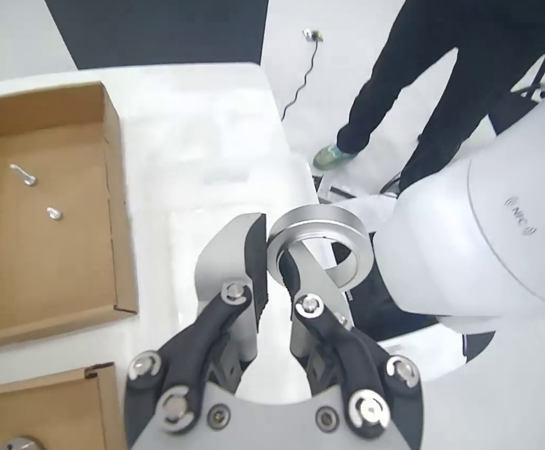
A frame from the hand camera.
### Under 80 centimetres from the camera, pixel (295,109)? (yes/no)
no

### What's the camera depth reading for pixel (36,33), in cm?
140.8

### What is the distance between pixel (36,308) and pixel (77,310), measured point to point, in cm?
5.0

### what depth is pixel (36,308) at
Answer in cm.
28.8

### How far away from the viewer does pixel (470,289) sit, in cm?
27.7

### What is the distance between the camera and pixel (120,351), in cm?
28.5

